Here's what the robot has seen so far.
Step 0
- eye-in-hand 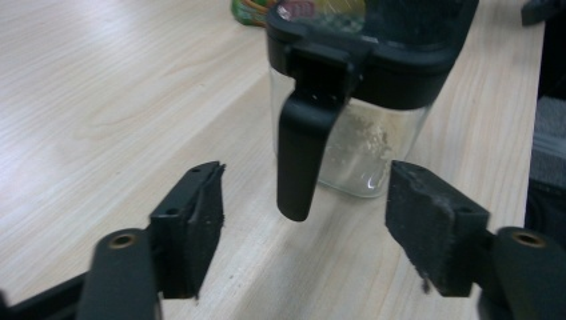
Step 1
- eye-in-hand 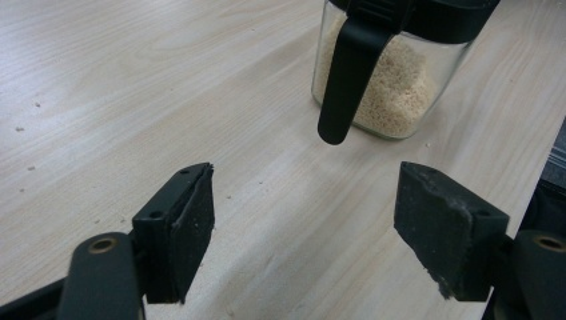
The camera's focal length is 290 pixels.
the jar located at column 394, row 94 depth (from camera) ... 5.9 inches
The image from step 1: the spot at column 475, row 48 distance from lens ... 9.6 inches
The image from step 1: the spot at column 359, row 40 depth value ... 4.4 inches
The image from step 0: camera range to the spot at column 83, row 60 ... 9.9 inches
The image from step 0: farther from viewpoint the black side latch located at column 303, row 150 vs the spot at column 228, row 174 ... the spot at column 228, row 174
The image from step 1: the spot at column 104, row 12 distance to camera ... 9.8 inches
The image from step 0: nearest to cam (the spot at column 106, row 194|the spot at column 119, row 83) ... the spot at column 106, row 194
